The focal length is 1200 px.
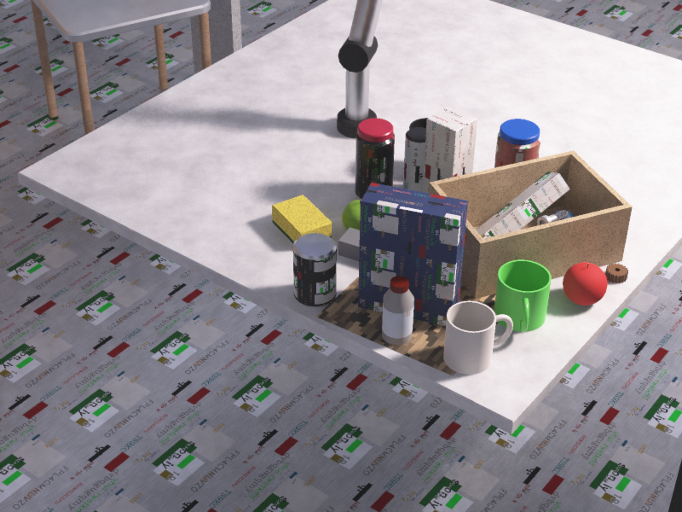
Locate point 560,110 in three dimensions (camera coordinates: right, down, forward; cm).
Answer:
(47.9, -31.7, 261.9)

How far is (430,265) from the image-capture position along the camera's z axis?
197.0 centimetres

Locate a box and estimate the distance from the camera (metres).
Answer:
(448, 145), 2.186 metres

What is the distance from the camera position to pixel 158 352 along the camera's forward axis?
2.933m

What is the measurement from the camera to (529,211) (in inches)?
85.26

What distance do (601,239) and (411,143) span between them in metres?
0.401

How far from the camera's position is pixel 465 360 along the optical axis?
1.922 m

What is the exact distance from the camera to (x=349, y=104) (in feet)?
8.173

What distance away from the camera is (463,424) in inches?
108.11

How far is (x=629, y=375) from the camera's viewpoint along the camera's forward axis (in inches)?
113.45

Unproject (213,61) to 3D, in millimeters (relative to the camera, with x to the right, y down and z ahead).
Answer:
(-414, -630, 3900)

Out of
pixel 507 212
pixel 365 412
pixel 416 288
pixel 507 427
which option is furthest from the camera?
pixel 365 412

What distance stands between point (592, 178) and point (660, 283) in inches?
41.88

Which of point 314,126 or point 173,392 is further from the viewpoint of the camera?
point 173,392

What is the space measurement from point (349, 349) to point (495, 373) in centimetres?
24.9

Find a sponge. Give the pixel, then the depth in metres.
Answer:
(299, 218), 2.215 metres

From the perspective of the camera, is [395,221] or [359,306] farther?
[359,306]

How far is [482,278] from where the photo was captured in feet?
6.797

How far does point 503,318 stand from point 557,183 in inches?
14.06
